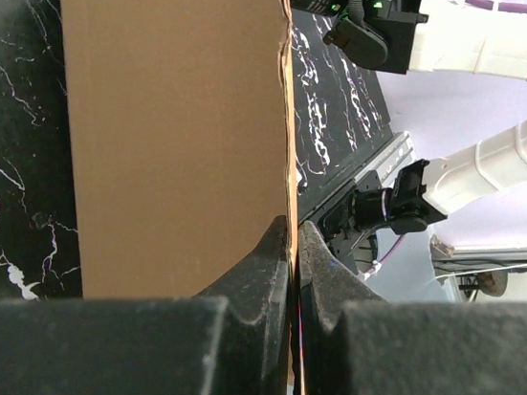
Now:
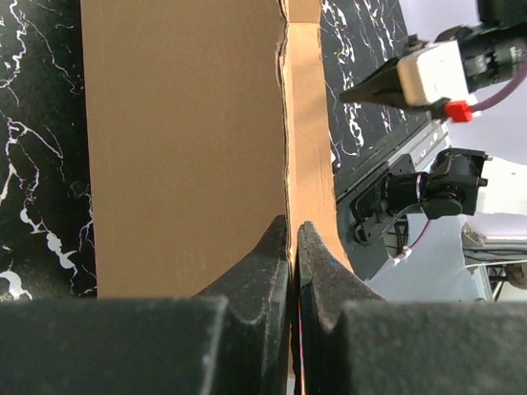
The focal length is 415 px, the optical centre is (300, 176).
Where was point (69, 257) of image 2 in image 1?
[31, 289]
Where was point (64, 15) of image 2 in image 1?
[24, 49]
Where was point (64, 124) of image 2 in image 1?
[25, 156]
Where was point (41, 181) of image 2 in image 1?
[2, 213]
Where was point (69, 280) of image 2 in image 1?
hidden
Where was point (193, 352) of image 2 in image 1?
on the gripper
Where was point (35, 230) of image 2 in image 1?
out of view
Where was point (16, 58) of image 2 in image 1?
out of view
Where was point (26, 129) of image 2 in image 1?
out of view
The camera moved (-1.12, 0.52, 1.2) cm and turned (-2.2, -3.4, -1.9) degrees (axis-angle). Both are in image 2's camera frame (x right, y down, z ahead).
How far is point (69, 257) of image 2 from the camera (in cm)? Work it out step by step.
Same point in image 1: (31, 289)
Lens distortion: small
With the camera's turn undone = (31, 289) rotated by (2.2, 3.4, 1.9) degrees = (64, 260)
Parallax in x = 64 − 69 = -5 px, too small to triangulate
Estimated depth ≈ 29.5 cm
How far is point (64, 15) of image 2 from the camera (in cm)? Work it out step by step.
Same point in image 1: (24, 49)
Lens distortion: small
With the camera's turn undone = (24, 49) rotated by (2.2, 3.4, 1.9) degrees = (59, 28)
Parallax in y = 28 − 15 = 13 px
Pixels from centre = 28 − 176 = -148 px
Depth = (focal length × move down − pixels from centre × move ahead) / parallax = (415 × 0.52 − (-148) × 1.2) / 13 = (215.8 − (-177.6)) / 13 = 393.4 / 13 = 30.3 cm
